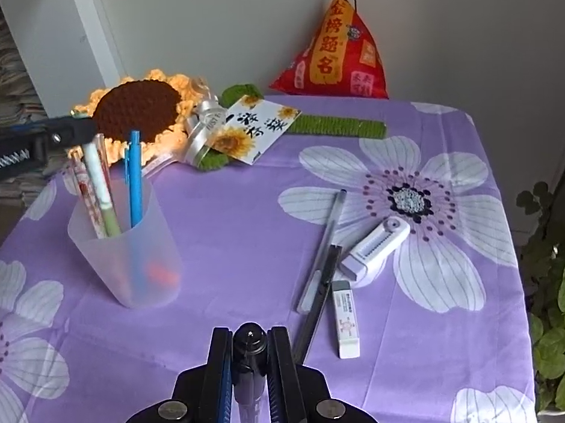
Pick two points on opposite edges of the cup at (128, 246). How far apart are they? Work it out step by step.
True size ≈ 7.0 cm
Opposite edges: (95, 271), (165, 219)
Apparent size = √((165 − 95)² + (271 − 219)²) = 87 px
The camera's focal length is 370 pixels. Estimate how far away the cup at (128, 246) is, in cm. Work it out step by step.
Depth = focal length × true size / apparent size = 370 × 7.0 / 87 = 29.8 cm
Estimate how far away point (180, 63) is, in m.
0.740
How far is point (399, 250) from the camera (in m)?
0.318
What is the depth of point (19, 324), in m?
0.326
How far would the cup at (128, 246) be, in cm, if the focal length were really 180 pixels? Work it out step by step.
Depth = focal length × true size / apparent size = 180 × 7.0 / 87 = 14.5 cm
